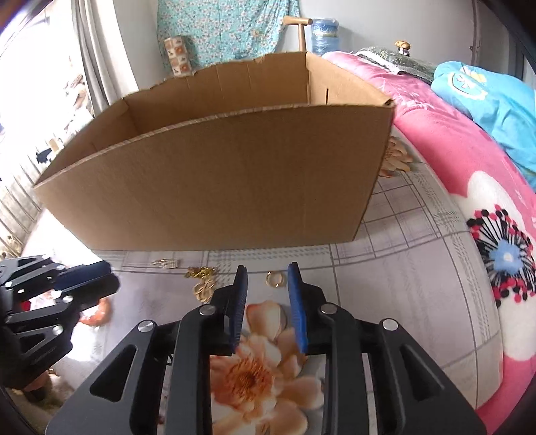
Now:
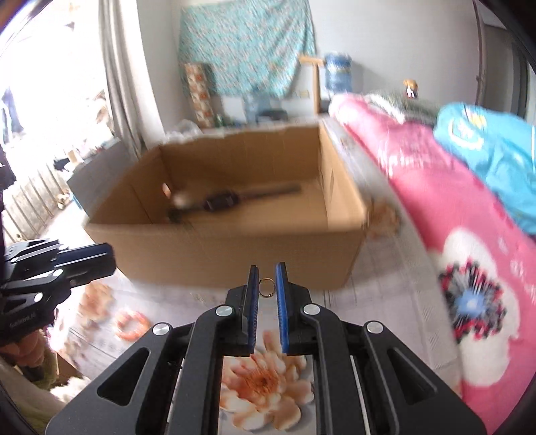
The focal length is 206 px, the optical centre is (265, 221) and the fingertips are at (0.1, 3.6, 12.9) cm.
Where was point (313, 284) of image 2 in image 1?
[315, 234]
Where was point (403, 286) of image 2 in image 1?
[430, 231]
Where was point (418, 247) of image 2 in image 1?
[439, 187]
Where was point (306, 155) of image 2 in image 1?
[292, 85]
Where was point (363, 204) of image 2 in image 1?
[379, 94]
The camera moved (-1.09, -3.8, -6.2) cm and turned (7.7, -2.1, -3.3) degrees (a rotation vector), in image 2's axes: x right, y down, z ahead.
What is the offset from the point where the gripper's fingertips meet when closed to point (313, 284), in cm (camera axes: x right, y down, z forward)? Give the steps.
Match in image 1: (315, 234)
Lens distortion: too large to triangulate
Depth ≈ 20.2 cm
Right of the camera ≈ 4.9 cm
Down from the camera ≈ 6.5 cm
Offset = (right, down, depth) - fingertips = (4.9, 6.5, 20.2) - (0.1, 3.6, 12.9) = (4.8, 2.9, 7.3) cm
Between the fingers? no
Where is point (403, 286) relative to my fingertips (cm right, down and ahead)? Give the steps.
Match in image 1: (430, 231)
Lens distortion: too large to triangulate
Depth ≈ 18.4 cm
Right of the camera ≈ 15.3 cm
Down from the camera ≈ 7.3 cm
Offset = (right, down, depth) - fingertips = (15.3, 7.3, 18.4) - (0.1, 3.6, 12.9) = (15.2, 3.7, 5.5) cm
Between the fingers? no
